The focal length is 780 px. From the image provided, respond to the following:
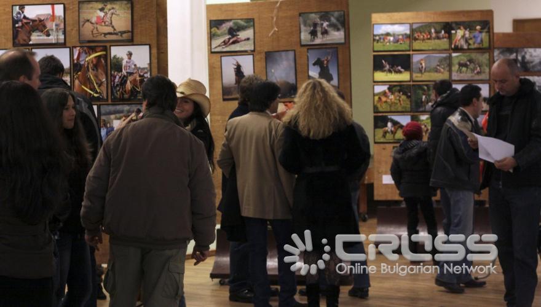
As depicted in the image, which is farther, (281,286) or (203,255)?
(281,286)

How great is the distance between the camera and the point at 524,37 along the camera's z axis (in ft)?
41.7

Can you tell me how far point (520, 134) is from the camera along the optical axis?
5.61 meters

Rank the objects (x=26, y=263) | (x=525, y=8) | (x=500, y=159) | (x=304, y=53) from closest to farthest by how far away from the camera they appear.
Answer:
(x=26, y=263) → (x=500, y=159) → (x=304, y=53) → (x=525, y=8)

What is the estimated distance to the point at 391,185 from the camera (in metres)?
11.9

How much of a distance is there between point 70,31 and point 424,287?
426 cm

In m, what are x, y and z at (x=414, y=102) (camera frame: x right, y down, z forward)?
(2.17, -0.77, 11.79)

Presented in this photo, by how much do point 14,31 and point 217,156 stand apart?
325 cm

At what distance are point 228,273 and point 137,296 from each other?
309 centimetres

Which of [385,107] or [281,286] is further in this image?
[385,107]

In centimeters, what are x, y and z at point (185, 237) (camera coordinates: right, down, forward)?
(-47, 46, 428)

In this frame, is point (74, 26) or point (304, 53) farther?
point (304, 53)

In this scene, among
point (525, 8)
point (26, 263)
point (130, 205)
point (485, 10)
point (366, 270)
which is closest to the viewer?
point (26, 263)

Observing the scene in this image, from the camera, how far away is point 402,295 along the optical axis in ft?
23.0

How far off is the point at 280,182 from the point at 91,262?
1606 mm

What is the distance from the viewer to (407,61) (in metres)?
11.8

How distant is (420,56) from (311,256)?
678 centimetres

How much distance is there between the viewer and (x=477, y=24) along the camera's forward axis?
37.3 feet

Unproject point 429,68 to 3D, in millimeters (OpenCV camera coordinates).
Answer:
(2397, -1284, 11750)

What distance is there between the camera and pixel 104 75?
25.3 feet

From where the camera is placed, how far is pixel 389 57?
11734 millimetres

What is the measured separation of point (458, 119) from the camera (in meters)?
6.95

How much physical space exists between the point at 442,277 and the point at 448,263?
0.49 feet
